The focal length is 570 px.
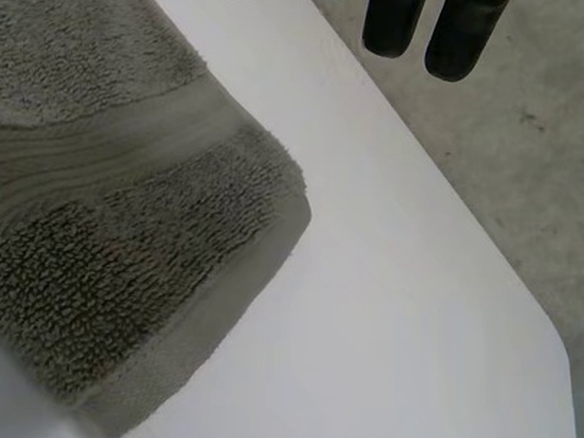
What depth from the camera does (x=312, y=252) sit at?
33.0 centimetres

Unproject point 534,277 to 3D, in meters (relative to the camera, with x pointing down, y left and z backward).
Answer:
(0.065, -0.270, -0.678)

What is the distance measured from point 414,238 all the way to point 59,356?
34.8 cm

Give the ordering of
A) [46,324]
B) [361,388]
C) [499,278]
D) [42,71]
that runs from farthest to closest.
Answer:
[499,278] > [361,388] > [42,71] > [46,324]

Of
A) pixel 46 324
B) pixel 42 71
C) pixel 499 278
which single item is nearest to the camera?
pixel 46 324

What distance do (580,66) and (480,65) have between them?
9.1 centimetres

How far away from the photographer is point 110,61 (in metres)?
0.267

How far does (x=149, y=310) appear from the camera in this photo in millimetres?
212

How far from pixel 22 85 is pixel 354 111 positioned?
1.212 ft

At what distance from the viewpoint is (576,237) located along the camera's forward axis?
64.8 centimetres

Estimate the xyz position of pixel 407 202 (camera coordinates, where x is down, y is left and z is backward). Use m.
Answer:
(-0.015, -0.099, -0.511)

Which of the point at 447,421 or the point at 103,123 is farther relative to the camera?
the point at 447,421

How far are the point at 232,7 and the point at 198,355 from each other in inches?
12.98

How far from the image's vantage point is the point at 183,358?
215 millimetres

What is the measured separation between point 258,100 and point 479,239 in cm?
34.3

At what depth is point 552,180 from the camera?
63.8cm

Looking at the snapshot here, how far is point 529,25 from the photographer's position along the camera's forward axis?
1.955ft

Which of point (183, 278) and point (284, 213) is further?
point (284, 213)

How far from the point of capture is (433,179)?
0.628 meters

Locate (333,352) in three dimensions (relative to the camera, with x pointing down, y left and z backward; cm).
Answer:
(6.7, -2.0, -29.6)

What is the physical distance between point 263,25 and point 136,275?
33.9 centimetres

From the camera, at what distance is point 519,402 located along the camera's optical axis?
0.468 m
